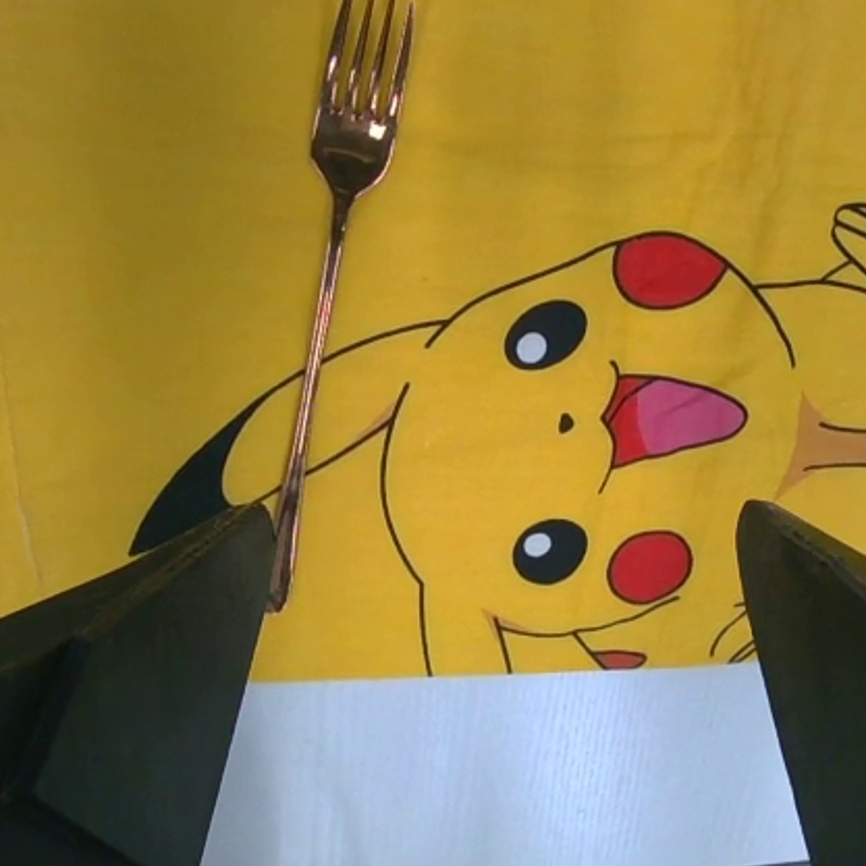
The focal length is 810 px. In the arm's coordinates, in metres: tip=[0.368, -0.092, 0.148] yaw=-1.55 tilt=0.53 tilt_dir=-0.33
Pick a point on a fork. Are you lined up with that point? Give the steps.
Fork: at (354, 129)
Spot straight below the gripper: (428, 338)
Error right in the picture ≈ -0.020 m
Error up in the picture ≈ 0.065 m
Picture right, in the arm's axes = (cos(yaw), sin(yaw)) = (cos(-1.55), sin(-1.55)) = (0.021, -1.000)
Picture up, in the arm's axes = (-sin(yaw), cos(yaw)) = (1.000, 0.021)
Move = error right * picture right + error up * picture up = -0.020 * (0.021, -1.000) + 0.065 * (1.000, 0.021) = (0.065, 0.021) m
New position = tip + move = (0.368, -0.092) + (0.065, 0.021) = (0.433, -0.071) m
Length of the move = sqrt(0.065^2 + 0.021^2) = 0.068 m
Lined up (within 0.02 m)? 0.068 >= 0.02, so no
